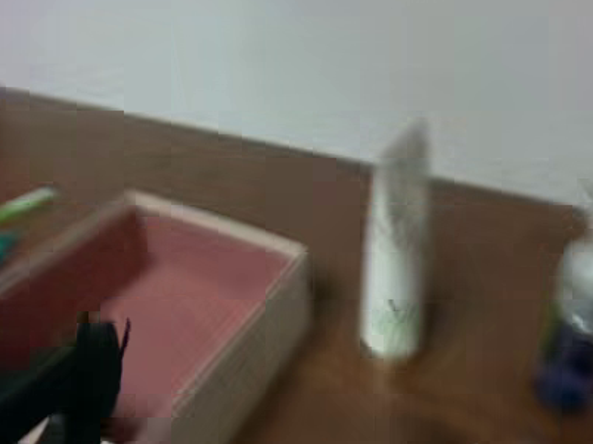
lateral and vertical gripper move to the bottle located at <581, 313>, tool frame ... 151mm right / 141mm down
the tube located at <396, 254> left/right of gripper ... right
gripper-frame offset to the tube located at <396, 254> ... 26mm right / 103mm down / 199mm forward
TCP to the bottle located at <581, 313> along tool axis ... 185mm
